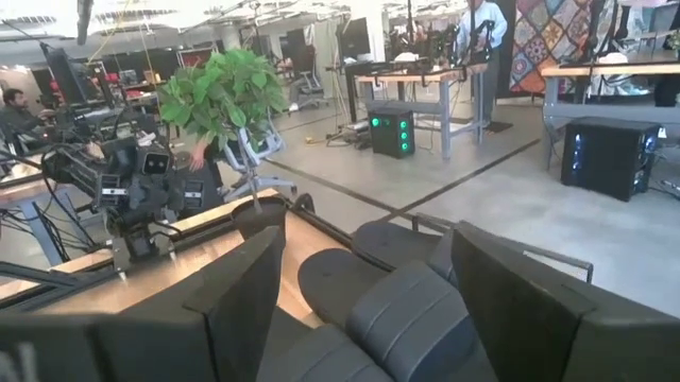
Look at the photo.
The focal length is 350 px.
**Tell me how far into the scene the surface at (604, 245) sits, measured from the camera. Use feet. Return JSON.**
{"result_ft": 6.8}

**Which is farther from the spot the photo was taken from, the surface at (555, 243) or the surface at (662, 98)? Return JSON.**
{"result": "surface at (662, 98)"}

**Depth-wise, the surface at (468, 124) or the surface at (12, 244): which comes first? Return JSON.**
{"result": "surface at (12, 244)"}

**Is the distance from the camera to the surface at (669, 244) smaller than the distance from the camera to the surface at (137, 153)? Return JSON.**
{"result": false}

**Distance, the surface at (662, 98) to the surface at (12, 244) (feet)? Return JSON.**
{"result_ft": 16.2}

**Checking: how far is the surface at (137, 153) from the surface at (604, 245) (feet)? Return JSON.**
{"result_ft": 8.2}

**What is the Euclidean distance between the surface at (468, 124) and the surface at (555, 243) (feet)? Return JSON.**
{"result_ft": 9.4}

